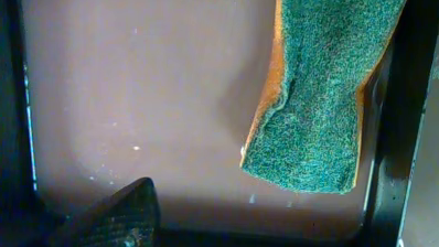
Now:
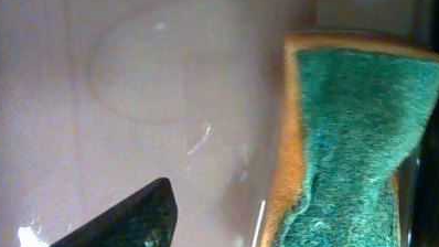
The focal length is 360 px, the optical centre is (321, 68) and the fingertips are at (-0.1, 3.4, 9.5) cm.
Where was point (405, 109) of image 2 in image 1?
[365, 26]
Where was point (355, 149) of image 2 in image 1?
[322, 56]
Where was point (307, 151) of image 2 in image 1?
[286, 56]
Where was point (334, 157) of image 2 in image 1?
[307, 63]
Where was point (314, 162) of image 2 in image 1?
[293, 68]
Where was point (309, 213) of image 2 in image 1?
[285, 110]
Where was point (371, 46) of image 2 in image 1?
out of view
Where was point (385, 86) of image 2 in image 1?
[348, 5]
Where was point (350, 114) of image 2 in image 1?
[320, 27]
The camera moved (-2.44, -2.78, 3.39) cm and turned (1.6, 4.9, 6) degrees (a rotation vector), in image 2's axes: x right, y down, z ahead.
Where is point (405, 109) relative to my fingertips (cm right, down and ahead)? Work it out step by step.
In image 1: (365, 26)
Lens distortion: small
With the camera's turn undone = (365, 26) rotated by (-1.6, -4.9, -6) degrees = (330, 34)
Shift in x = 330 - 405 = -75 px
Pixels from centre = 330 - 321 = 9 px
Depth = (focal length * move right - pixels from centre * move ahead) / shift = (360 * (-2.44) - 9 * 3.39) / (-75) = (-878.4 - 30.51) / (-75) = -908.91 / (-75) = 12.1 cm
Right of the camera = (x - centre x) * depth / focal length = (405 - 321) * 12.1 / 360 = 2.8 cm
Down from the camera = (y - centre y) * depth / focal length = (109 - 68) * 12.1 / 360 = 1.4 cm
Offset = (right, down, depth) - fingertips = (2.8, 1.4, 12.1) - (-0.1, 3.4, 9.5) = (2.9, -2.0, 2.6) cm
Would the fingertips close on that exact spot? no
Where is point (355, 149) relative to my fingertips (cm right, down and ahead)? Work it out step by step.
In image 1: (322, 56)
Lens distortion: small
With the camera's turn undone = (322, 56) rotated by (-1.6, -4.9, -6) degrees = (290, 68)
Shift in y = 68 - 149 = -81 px
Pixels from centre = 68 - 68 = 0 px
Depth = (focal length * move down - pixels from centre * move ahead) / shift = (360 * (-2.78) - 0 * 3.39) / (-81) = (-1000.8 - 0) / (-81) = -1000.8 / (-81) = 12.4 cm
Right of the camera = (x - centre x) * depth / focal length = (355 - 321) * 12.4 / 360 = 1.2 cm
Down from the camera = (y - centre y) * depth / focal length = (149 - 68) * 12.4 / 360 = 2.8 cm
Offset = (right, down, depth) - fingertips = (1.2, 2.8, 12.4) - (-0.1, 3.4, 9.5) = (1.3, -0.6, 2.9) cm
Would the fingertips close on that exact spot? no
